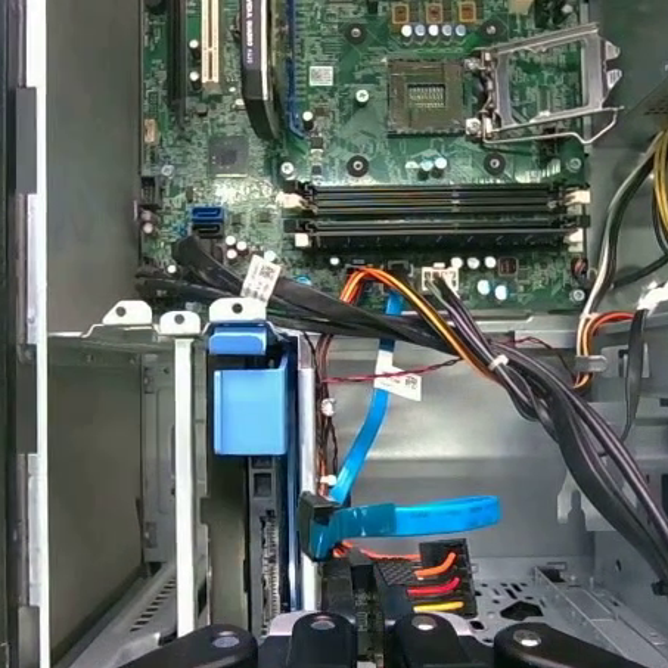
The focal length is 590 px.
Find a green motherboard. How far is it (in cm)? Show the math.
Location: (376, 95)
Edge pixels: (142, 155), (584, 155)
Span in the image = 584 − 142 = 442 px
Actual span ≈ 24.5 cm
Depth = focal length × actual span ÷ span in the image = 590 × 24.5 ÷ 442 = 32.7 cm
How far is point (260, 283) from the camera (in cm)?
25.3
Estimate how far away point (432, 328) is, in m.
0.278
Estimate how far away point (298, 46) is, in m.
0.327
